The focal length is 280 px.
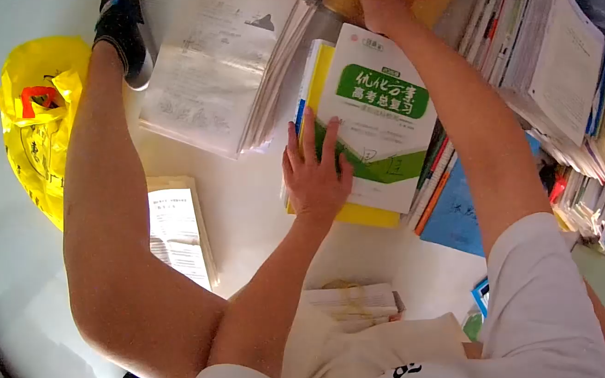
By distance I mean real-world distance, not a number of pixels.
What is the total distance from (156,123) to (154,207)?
0.576 ft

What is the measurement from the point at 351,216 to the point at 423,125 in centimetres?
21.1

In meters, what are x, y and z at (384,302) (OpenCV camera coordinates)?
(0.172, 0.253, 0.571)

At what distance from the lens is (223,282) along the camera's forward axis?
59.4 centimetres

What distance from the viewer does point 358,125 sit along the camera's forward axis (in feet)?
1.500

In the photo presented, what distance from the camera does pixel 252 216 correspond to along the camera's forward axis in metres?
0.555

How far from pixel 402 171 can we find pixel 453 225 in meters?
0.156

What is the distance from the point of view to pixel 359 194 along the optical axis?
48.5 centimetres

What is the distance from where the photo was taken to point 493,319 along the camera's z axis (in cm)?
20.3

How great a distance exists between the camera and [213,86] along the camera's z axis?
412 millimetres

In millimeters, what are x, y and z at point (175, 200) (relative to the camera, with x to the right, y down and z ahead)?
(-252, 24, 517)

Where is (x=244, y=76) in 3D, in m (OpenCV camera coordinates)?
(-0.094, -0.170, 0.407)

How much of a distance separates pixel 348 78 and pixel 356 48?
0.178 ft

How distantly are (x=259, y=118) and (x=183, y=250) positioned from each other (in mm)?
327

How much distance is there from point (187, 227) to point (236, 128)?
239mm

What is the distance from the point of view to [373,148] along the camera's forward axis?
0.468 metres

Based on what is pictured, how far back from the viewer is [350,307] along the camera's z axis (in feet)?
1.805

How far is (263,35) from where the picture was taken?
390 millimetres
